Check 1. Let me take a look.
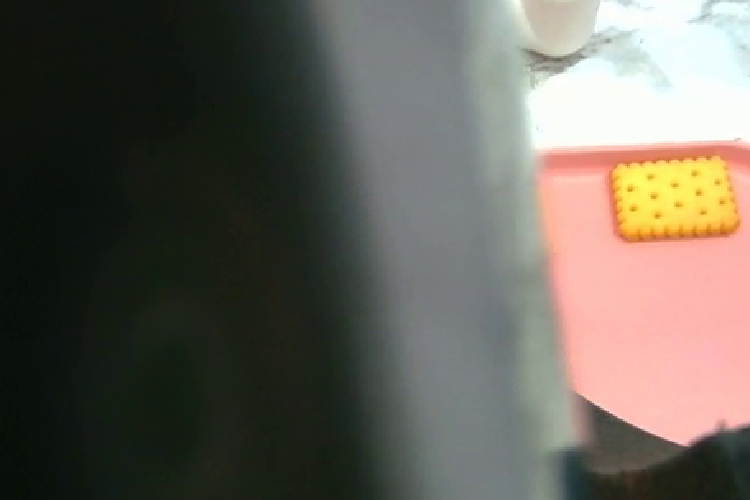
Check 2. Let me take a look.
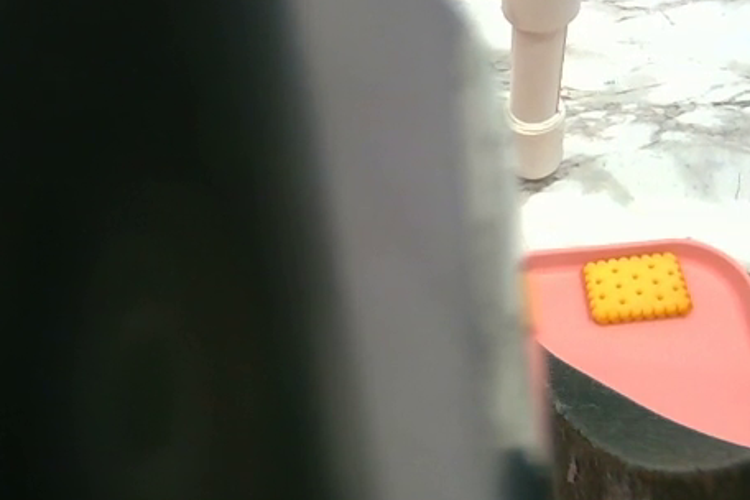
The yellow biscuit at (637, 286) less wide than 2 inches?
Yep
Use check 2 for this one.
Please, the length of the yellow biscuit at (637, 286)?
1.9 inches
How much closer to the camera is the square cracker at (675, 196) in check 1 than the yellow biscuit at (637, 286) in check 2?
2.1 inches
